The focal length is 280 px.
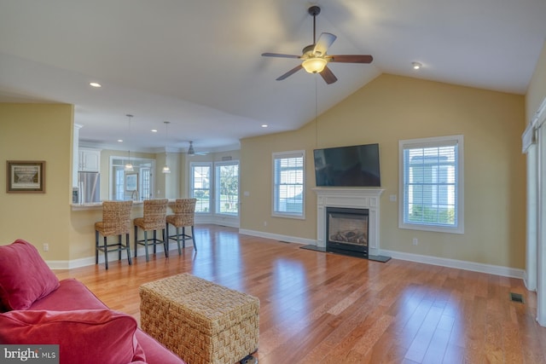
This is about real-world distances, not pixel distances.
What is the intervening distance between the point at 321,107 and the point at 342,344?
15.8 feet

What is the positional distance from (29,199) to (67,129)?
1299mm

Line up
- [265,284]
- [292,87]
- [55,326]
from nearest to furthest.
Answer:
1. [55,326]
2. [265,284]
3. [292,87]

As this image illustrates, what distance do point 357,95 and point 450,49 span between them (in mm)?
2499

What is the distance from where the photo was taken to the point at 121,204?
4.75m

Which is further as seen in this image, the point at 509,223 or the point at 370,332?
the point at 509,223

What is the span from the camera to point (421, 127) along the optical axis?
5.12 meters

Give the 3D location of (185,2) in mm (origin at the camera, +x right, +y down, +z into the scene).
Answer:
(-891, -1835, 2840)

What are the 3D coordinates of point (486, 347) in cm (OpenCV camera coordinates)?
(187, 145, 244)

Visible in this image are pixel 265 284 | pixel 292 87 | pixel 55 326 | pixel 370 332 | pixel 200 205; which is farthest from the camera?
pixel 200 205

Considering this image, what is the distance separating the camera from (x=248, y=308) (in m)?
2.19

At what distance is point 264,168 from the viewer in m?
7.65

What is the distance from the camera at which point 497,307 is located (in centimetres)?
322

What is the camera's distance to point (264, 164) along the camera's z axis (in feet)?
25.1

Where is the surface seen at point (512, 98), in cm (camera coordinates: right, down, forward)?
(368, -128, 428)

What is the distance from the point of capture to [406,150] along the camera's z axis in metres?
5.30

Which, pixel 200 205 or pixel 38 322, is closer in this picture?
pixel 38 322

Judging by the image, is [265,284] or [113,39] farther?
[265,284]

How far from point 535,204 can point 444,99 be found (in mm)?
2145

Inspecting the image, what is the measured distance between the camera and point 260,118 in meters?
5.86

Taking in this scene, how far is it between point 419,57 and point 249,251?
180 inches

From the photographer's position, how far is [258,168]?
7789 millimetres

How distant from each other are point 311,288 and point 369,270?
1.35 meters
